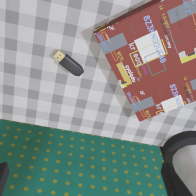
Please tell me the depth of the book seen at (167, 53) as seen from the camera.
Seen from the camera, the book seen at (167, 53) lies at a depth of 321 millimeters.
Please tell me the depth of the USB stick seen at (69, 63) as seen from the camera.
Seen from the camera, the USB stick seen at (69, 63) lies at a depth of 336 millimeters.
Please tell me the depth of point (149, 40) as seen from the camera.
Seen from the camera, point (149, 40) lies at a depth of 310 millimeters.
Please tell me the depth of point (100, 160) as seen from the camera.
Seen from the camera, point (100, 160) lies at a depth of 806 millimeters.
